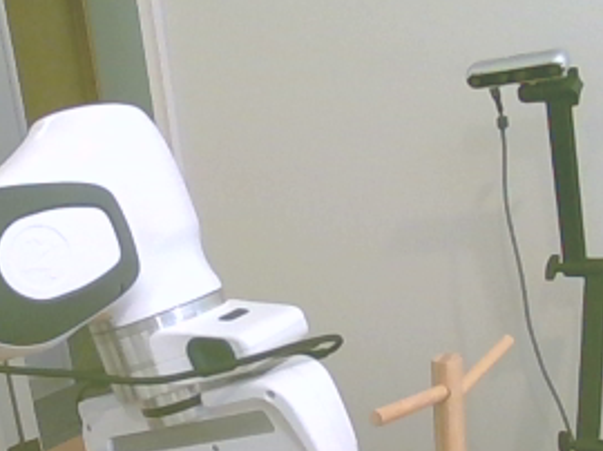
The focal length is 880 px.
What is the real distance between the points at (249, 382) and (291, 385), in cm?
2.4
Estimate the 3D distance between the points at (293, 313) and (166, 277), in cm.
7.8
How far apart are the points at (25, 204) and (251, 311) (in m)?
0.15
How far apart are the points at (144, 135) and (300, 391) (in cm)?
17.7
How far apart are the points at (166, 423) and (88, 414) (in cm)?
6.8
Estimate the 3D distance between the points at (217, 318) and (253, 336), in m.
0.04
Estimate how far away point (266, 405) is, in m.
0.50
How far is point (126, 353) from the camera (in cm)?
52.1
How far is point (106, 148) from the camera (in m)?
0.51
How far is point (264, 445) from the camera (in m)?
0.51
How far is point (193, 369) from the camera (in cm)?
50.6
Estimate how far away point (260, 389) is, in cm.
49.3
